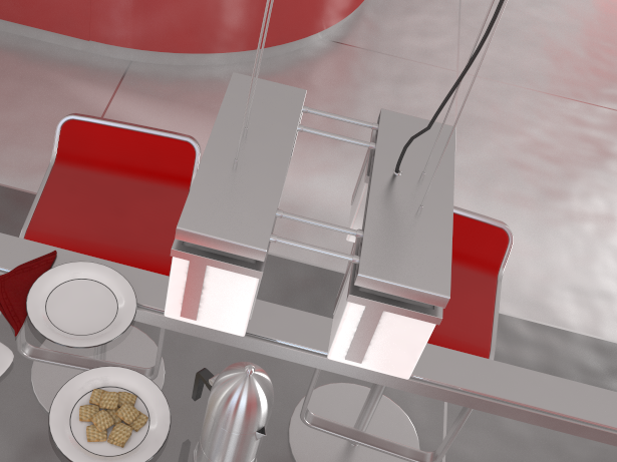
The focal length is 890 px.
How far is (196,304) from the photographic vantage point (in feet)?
3.37

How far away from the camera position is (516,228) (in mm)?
3695

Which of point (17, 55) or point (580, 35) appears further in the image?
point (580, 35)

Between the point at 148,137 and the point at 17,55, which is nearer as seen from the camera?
the point at 148,137

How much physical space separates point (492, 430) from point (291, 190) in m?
1.95

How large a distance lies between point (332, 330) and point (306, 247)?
0.48 ft

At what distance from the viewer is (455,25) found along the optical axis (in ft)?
15.5

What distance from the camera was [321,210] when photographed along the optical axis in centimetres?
353

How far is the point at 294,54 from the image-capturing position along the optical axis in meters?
4.24

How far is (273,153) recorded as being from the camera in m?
1.06

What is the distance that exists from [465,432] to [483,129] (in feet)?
8.46

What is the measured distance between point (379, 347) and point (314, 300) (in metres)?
2.18

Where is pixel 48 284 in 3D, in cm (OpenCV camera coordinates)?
(-52, 11, 175)

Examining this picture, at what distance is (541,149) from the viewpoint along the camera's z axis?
13.5 feet

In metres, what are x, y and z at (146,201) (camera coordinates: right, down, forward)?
(-0.43, -0.08, 2.34)

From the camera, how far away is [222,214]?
974mm

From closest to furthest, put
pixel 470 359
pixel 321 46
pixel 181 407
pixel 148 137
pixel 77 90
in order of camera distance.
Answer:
pixel 181 407
pixel 470 359
pixel 148 137
pixel 77 90
pixel 321 46

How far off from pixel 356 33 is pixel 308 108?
3443 millimetres

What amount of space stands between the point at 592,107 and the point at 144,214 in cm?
284

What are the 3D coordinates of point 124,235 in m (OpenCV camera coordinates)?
(-0.47, 0.01, 2.24)

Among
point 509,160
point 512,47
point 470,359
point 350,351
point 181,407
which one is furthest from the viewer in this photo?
point 512,47

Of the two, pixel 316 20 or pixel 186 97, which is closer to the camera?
pixel 186 97

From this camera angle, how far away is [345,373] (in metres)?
1.77
